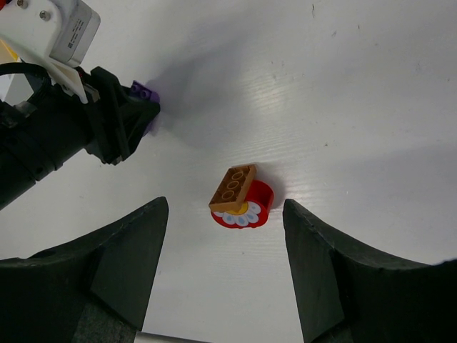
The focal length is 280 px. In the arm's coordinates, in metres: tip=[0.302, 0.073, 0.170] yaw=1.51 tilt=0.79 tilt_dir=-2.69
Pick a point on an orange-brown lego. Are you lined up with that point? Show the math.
Orange-brown lego: at (229, 196)
Where the gripper would land if lowered vertically: (299, 160)
Gap right in the image ≈ -0.058 m
Gap up in the image ≈ -0.035 m
Image right, in the arm's axes = (cos(yaw), sin(yaw)) = (cos(1.51), sin(1.51)) = (0.061, 0.998)
Image up, in the arm's axes = (-sin(yaw), cos(yaw)) = (-0.998, 0.061)
Move = gap right × image right + gap up × image up = -0.058 × (0.061, 0.998) + (-0.035) × (-0.998, 0.061) = (0.031, -0.060) m
New position = tip + move = (0.302, 0.073) + (0.031, -0.060) = (0.333, 0.013) m
Distance to move = √(0.031² + (-0.060)²) = 0.068 m
Lined up (within 0.02 m)? 0.068 ≥ 0.02, so no
